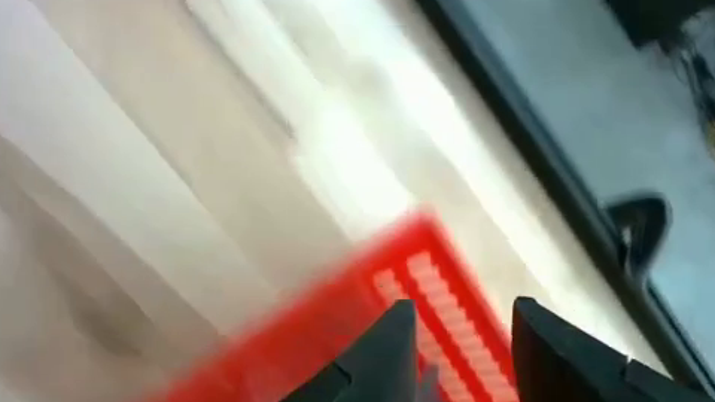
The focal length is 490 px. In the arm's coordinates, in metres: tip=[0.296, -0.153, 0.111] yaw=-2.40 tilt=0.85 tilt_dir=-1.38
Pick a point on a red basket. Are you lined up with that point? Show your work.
Red basket: at (446, 320)
Spot straight below the gripper: (306, 368)
Gap right in the picture ~ 0.067 m
Gap up in the picture ~ 0.026 m
Picture right, in the arm's axes = (cos(yaw), sin(yaw)) = (cos(-2.40), sin(-2.40)) = (-0.737, -0.675)
Picture up, in the arm's axes = (-sin(yaw), cos(yaw)) = (0.675, -0.737)
Move = gap right * picture right + gap up * picture up = 0.067 * (-0.737, -0.675) + 0.026 * (0.675, -0.737) = (-0.032, -0.064) m
Goal = tip + move = (0.296, -0.153) + (-0.032, -0.064) = (0.264, -0.217) m
Distance to move = sqrt((-0.032)**2 + (-0.064)**2) = 0.072 m
Lined up (within 0.02 m)? 0.072 >= 0.02, so no
